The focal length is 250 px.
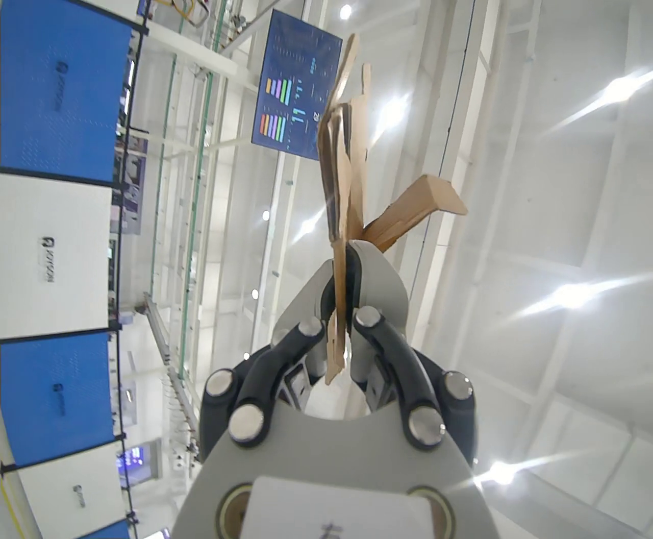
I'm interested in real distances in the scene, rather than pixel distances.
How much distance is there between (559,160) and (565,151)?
124 millimetres

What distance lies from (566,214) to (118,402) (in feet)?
20.071

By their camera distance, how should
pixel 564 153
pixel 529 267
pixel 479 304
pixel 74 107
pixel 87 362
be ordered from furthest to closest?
pixel 479 304, pixel 529 267, pixel 564 153, pixel 87 362, pixel 74 107

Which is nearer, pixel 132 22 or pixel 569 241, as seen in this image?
pixel 132 22

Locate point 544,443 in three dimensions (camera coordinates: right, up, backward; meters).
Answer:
(3.505, -3.101, -3.655)

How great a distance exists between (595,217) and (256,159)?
6.298 m

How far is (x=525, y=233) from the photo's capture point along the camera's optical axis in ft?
11.805

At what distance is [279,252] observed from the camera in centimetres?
560.7

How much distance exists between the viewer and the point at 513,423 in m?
3.870

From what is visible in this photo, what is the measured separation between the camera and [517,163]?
363.0cm

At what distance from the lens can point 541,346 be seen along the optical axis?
11.652 feet

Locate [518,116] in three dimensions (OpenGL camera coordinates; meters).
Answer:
(2.855, 2.102, -3.557)

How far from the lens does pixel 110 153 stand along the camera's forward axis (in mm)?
2101

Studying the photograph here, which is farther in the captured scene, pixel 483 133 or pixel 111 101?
pixel 483 133

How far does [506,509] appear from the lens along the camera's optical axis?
3.939 meters

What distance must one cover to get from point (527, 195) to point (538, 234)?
598mm

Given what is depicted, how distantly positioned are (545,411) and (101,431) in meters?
6.204

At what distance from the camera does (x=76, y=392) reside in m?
2.252

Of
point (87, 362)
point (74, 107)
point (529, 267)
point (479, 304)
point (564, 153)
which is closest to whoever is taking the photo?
point (74, 107)

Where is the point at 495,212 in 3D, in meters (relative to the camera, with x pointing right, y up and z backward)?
(2.659, 0.685, -3.876)

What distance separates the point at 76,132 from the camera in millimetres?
1913

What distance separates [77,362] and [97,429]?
904mm
